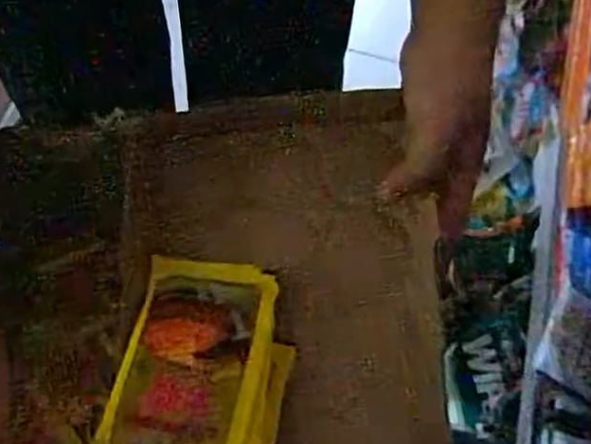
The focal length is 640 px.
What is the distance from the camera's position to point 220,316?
36.8cm

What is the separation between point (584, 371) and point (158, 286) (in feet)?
1.280

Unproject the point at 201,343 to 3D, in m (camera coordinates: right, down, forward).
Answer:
(-0.055, 0.069, 0.360)

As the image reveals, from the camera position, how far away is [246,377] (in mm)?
344

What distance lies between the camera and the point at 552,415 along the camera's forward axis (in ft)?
1.892

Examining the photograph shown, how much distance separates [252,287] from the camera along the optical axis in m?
0.374

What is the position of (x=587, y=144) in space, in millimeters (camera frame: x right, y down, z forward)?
(285, -78, 672)

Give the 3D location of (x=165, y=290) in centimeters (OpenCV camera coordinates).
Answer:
(-8.0, 4.1, 37.8)

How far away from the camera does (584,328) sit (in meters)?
0.594

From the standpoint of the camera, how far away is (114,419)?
1.118ft

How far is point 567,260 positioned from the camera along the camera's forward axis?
64.0 centimetres

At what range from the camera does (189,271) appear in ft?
1.257

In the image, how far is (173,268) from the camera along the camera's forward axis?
1.260ft
